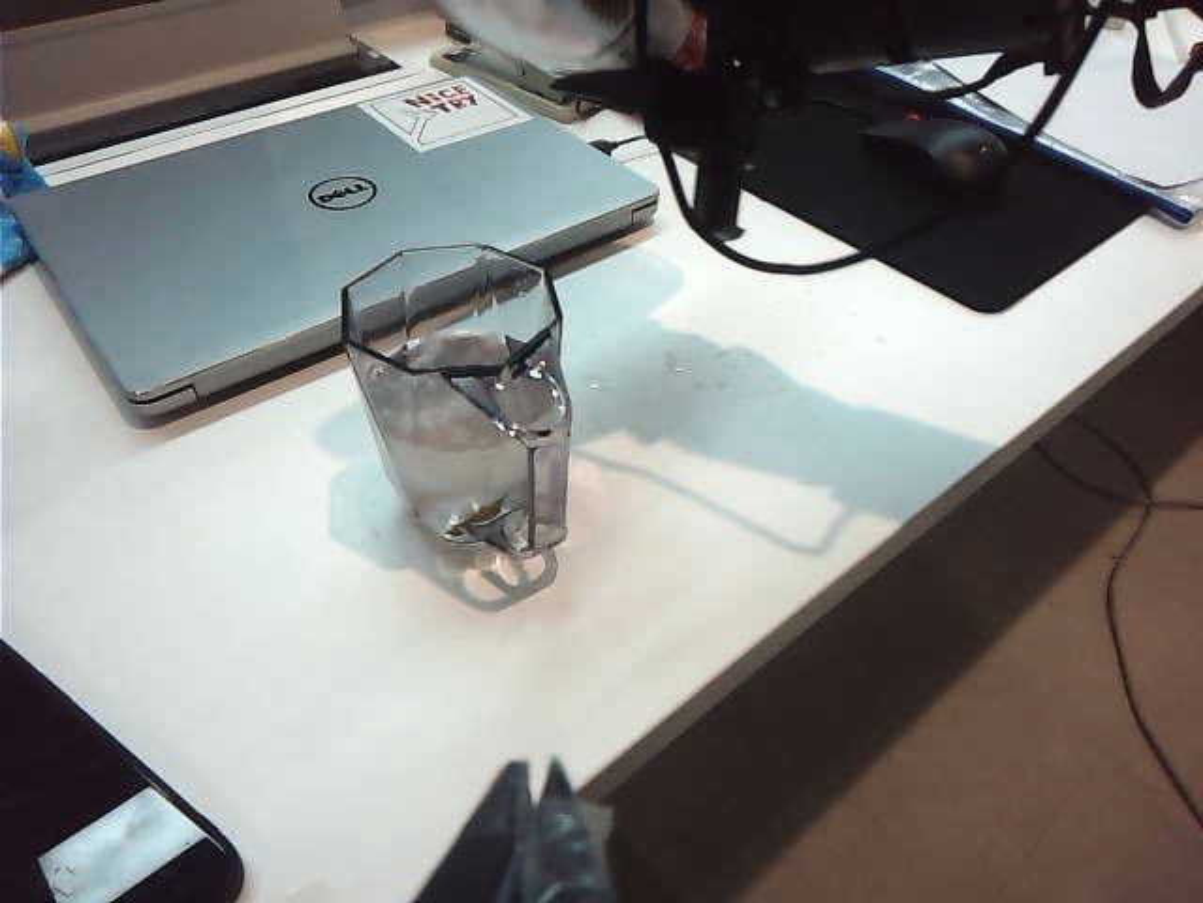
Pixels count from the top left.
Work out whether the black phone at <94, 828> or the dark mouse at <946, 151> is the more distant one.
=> the dark mouse
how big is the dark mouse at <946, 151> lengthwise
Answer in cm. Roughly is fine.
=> 10cm
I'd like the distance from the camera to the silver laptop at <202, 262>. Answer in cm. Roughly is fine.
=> 46cm
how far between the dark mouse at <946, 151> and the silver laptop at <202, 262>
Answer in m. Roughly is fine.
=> 0.46m
